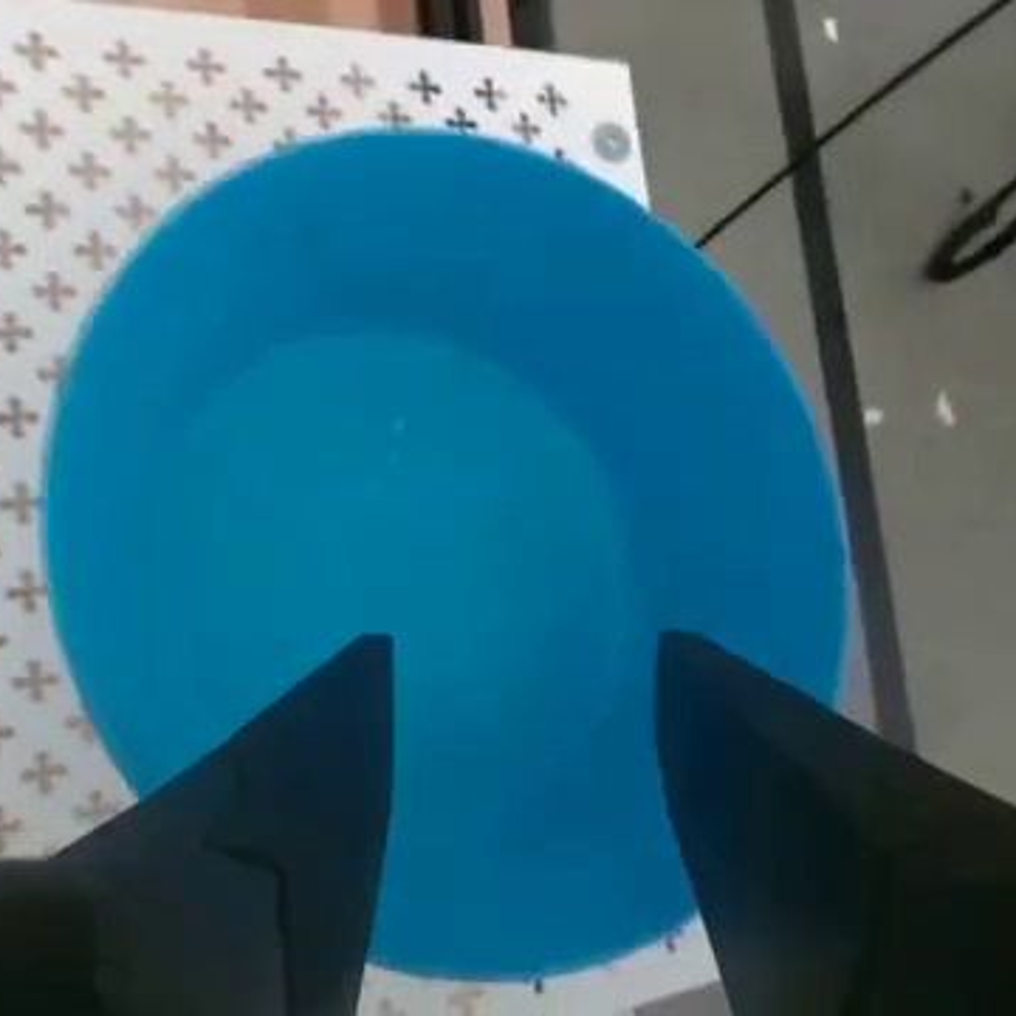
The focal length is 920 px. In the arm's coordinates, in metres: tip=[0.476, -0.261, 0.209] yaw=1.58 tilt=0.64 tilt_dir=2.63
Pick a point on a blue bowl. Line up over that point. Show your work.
Blue bowl: at (433, 427)
Where the gripper would land: (357, 677)
Error right in the image ≈ 0.009 m
Error up in the image ≈ 0.048 m
Image right, in the arm's axes = (cos(yaw), sin(yaw)) = (cos(1.58), sin(1.58)) = (-0.009, 1.000)
Image up, in the arm's axes = (-sin(yaw), cos(yaw)) = (-1.000, -0.009)
Move = error right * image right + error up * image up = 0.009 * (-0.009, 1.000) + 0.048 * (-1.000, -0.009) = (-0.048, 0.009) m
New position = tip + move = (0.476, -0.261) + (-0.048, 0.009) = (0.428, -0.252) m
Distance to move = sqrt((-0.048)^2 + 0.009^2) = 0.049 m
Already lined up (within 0.02 m)? 0.049 >= 0.02, so no
